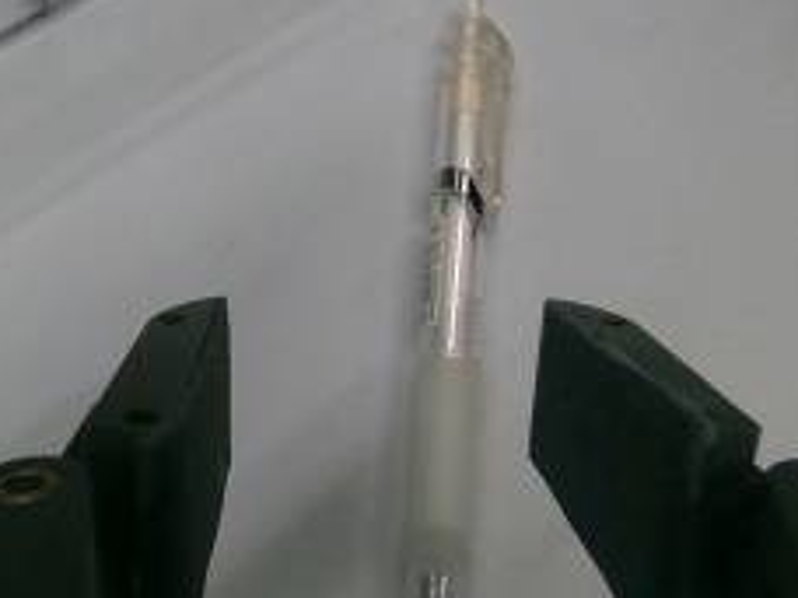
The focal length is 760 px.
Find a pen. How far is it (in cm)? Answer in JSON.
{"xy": [477, 64], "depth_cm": 17.7}
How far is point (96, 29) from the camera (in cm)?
17.5
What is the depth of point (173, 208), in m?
0.16
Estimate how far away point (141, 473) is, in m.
0.07
